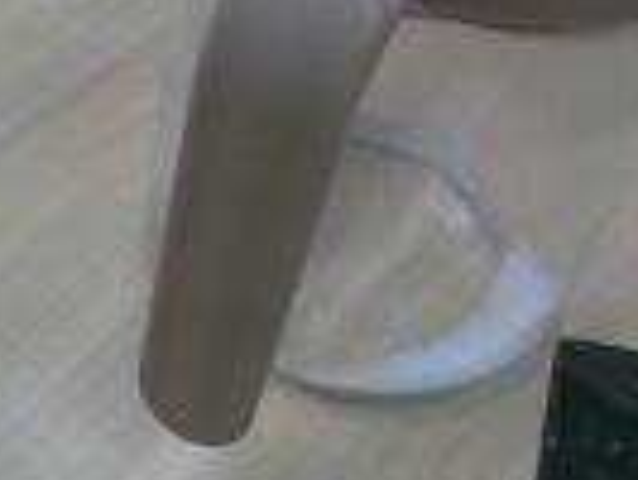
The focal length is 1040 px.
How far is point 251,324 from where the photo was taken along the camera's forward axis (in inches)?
5.14

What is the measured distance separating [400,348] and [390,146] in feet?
0.137

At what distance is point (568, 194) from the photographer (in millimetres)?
169

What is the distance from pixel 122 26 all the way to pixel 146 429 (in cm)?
12.1

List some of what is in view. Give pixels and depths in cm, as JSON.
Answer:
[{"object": "jar", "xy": [482, 60], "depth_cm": 14.3}]

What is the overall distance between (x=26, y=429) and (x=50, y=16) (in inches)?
4.88

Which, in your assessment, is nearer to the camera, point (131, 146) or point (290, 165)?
point (290, 165)

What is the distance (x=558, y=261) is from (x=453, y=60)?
0.177 feet

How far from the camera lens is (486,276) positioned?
0.577 ft

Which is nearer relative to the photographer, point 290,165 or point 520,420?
point 290,165

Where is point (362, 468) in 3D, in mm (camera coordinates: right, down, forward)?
(7, 38, 180)

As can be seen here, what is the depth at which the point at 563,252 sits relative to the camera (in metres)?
0.182

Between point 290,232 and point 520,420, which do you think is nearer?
point 290,232

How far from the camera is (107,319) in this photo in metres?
0.190

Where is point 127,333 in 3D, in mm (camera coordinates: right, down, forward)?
(-35, 17, 189)

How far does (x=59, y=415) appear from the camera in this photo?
172 millimetres

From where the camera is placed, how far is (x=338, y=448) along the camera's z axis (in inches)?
7.13

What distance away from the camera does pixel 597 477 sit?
93mm
